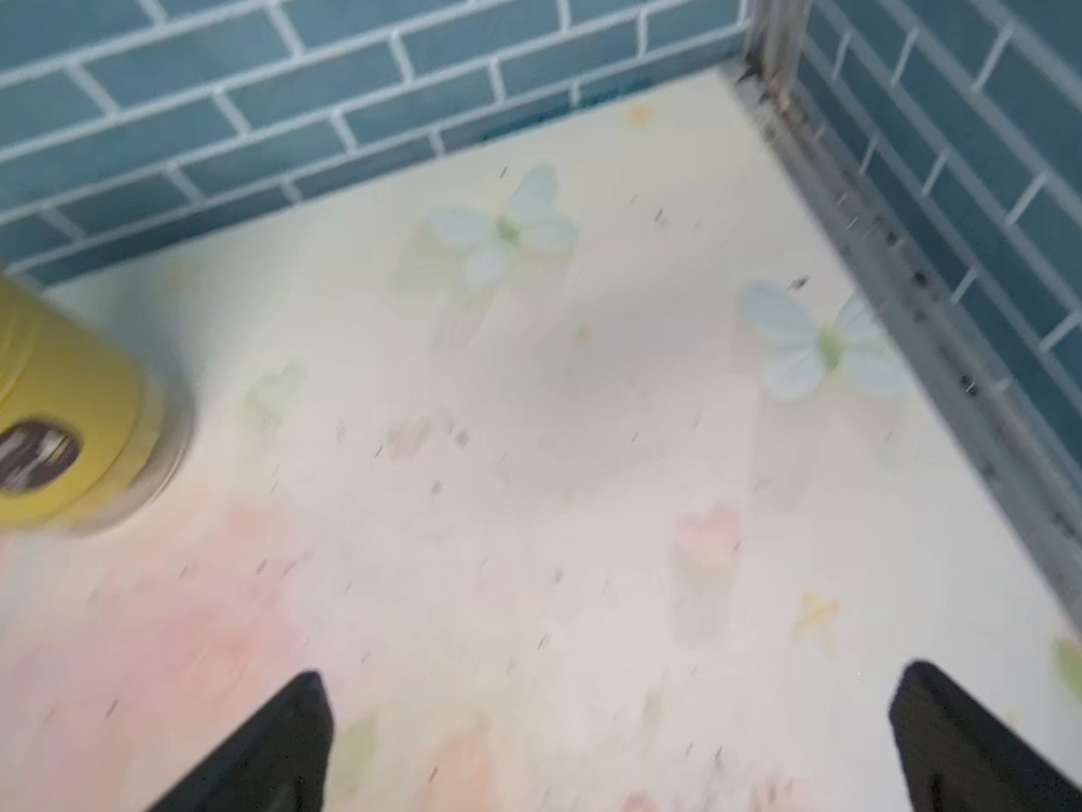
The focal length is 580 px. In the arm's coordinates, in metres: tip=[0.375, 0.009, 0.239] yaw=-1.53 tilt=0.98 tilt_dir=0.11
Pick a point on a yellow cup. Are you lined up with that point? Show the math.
Yellow cup: at (11, 424)
Going straight down, the gripper lands at: (647, 701)
Offset right in the image: about -0.300 m
Offset up in the image: about 0.104 m
Image right, in the arm's axes = (cos(yaw), sin(yaw)) = (cos(-1.53), sin(-1.53)) = (0.041, -0.999)
Image up, in the arm's axes = (-sin(yaw), cos(yaw)) = (0.999, 0.041)
Move = offset right * image right + offset up * image up = -0.300 * (0.041, -0.999) + 0.104 * (0.999, 0.041) = (0.092, 0.304) m
New position = tip + move = (0.375, 0.009) + (0.092, 0.304) = (0.467, 0.313) m
Distance to move = sqrt(0.092^2 + 0.304^2) = 0.318 m
Lined up (within 0.02 m)? 0.318 >= 0.02, so no
